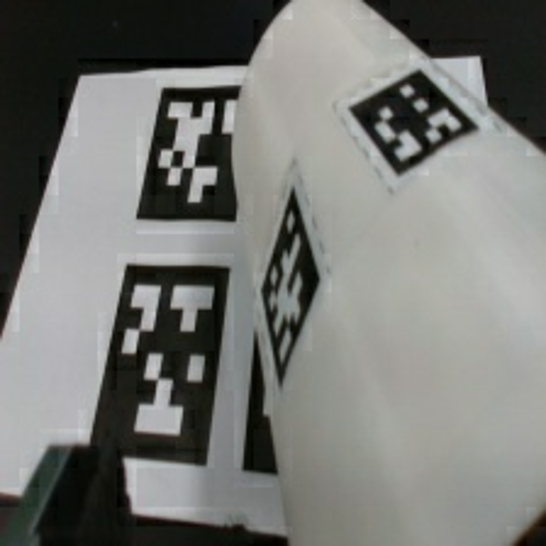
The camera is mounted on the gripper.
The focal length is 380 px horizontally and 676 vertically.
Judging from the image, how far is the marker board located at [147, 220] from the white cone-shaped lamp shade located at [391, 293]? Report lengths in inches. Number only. 5.5
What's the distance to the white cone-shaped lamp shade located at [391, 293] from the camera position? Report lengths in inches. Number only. 2.7
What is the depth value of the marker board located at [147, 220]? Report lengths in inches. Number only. 7.1
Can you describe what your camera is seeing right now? A large, smooth white rounded object with two black-and-white square markers stuck on it stands in front of a white sheet printed with larger markers, all against a dark background.
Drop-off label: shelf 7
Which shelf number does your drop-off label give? Shelf 7
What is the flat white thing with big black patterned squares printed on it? A sheet of fiducial markers
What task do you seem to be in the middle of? It looks like tracking or calibration using the printed markers, though no clear action is visible.
